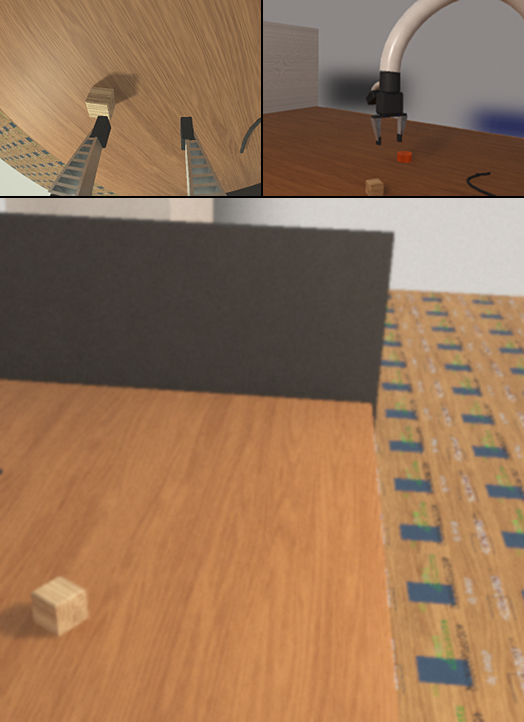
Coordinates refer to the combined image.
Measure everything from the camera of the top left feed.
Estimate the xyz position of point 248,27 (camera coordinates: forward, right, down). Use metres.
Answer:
(0.144, 0.114, -0.068)

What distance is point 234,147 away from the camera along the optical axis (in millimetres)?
282

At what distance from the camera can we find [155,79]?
0.685 ft

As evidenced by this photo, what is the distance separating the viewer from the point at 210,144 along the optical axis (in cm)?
28.3

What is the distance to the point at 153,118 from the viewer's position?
0.26 meters

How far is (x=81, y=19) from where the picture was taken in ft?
0.57

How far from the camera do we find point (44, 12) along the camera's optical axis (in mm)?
175

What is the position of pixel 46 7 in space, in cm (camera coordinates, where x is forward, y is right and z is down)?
(17.0, -9.5, -9.1)

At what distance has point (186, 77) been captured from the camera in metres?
0.20

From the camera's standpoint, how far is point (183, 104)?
0.23 metres

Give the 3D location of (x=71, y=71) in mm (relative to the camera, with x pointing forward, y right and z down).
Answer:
(223, -75, -31)

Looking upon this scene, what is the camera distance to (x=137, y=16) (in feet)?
0.53
